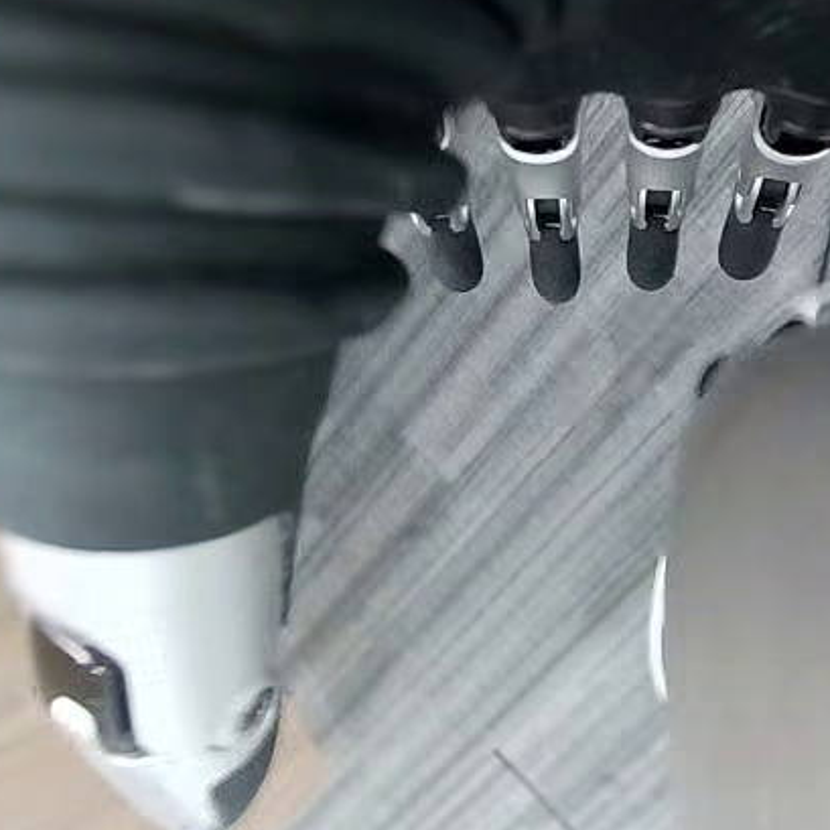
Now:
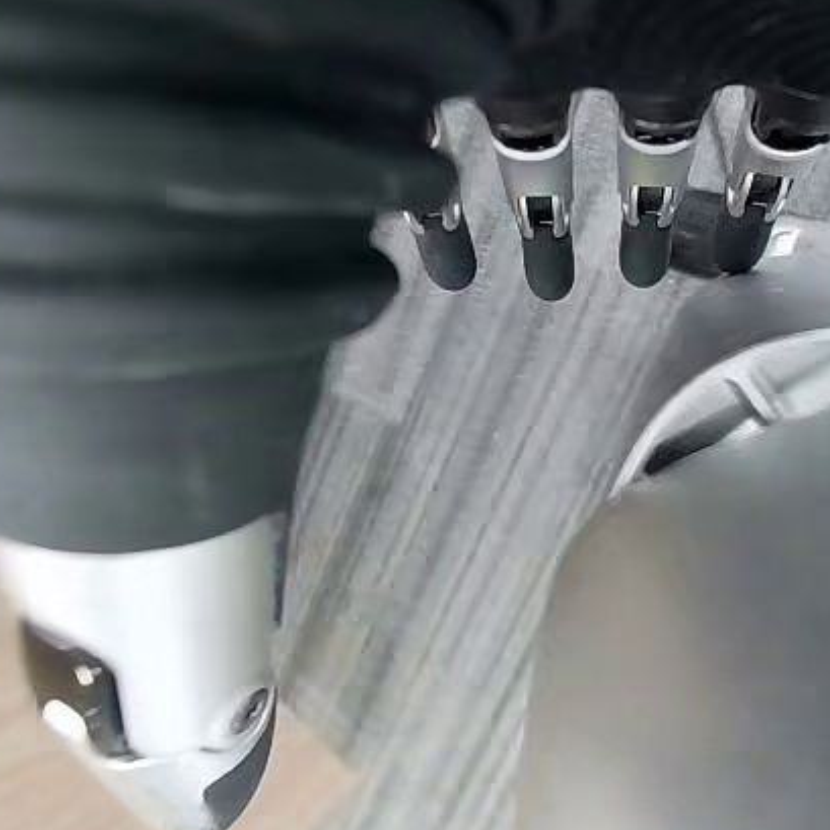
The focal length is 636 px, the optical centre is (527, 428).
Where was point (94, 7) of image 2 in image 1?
on the gripper
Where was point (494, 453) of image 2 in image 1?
[527, 535]
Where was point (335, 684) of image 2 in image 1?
[330, 678]
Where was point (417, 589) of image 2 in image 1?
[423, 626]
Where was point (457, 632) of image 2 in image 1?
[448, 673]
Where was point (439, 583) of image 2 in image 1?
[444, 628]
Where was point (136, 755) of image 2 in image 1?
on the gripper
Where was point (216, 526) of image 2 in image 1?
on the gripper
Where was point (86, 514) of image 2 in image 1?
on the gripper
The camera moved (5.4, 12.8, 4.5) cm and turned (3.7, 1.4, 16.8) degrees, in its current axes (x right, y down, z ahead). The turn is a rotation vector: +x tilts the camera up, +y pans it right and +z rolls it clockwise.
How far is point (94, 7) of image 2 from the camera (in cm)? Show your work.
Match in image 1: it moves with the camera, so can't triangulate
Estimated depth: about 3.9 cm
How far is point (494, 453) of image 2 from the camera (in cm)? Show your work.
Match in image 1: (527, 535)
Lens distortion: small
Corrected for the turn = (527, 535) rotated by (-3.7, -1.4, -16.8) degrees = (549, 575)
Shift in y = 575 - 453 = 122 px
Pixels from centre = 575 - 428 = 147 px
Depth = (focal length * move down - pixels from centre * move ahead) / shift = (636 * 12.8 - 147 * 4.5) / 122 = (8140.8 - 661.5) / 122 = 7479.3 / 122 = 61.3 cm
